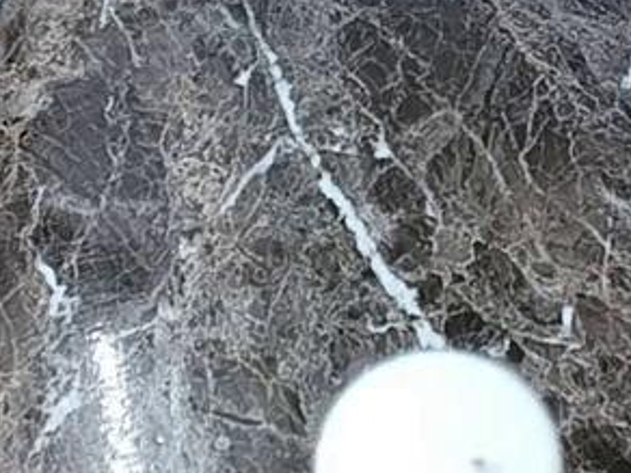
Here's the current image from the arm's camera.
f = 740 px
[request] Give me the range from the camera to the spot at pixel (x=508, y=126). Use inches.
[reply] Around 10.8 inches.
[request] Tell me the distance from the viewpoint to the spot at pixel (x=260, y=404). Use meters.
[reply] Looks like 0.240 meters.
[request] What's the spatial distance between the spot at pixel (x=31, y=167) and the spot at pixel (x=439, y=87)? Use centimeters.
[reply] About 17.6 centimeters, straight-line.
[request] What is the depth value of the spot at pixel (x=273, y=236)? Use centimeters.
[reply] Somewhere near 26.9 centimeters.
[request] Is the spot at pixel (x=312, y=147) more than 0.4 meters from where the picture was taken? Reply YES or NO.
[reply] NO
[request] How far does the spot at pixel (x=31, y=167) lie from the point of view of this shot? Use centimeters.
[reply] Close to 30.4 centimeters.
